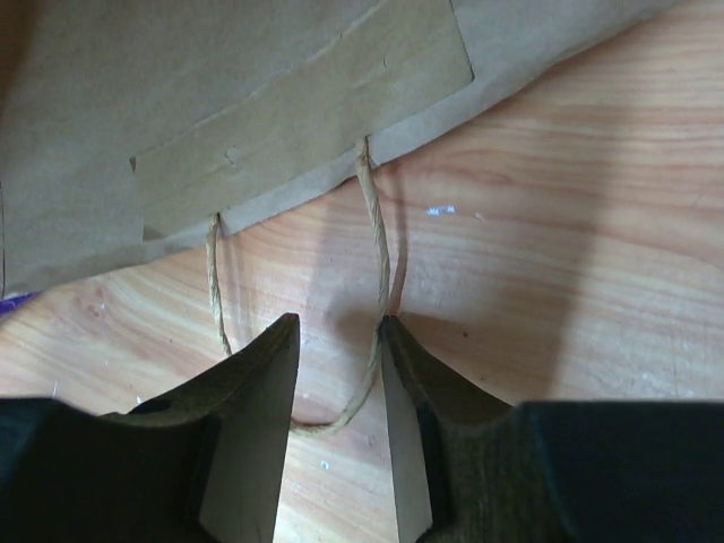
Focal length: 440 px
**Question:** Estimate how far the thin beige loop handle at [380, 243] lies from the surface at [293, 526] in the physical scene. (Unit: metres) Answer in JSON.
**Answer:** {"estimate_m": 0.117}

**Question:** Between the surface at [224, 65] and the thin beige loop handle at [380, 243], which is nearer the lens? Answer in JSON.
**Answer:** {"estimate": "thin beige loop handle at [380, 243]"}

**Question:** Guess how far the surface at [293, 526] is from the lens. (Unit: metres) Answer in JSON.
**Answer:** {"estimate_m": 0.173}

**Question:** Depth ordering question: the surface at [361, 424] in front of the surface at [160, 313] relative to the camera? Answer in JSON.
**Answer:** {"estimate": true}

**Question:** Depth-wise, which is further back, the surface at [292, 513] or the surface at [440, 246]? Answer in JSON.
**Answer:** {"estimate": "surface at [292, 513]"}

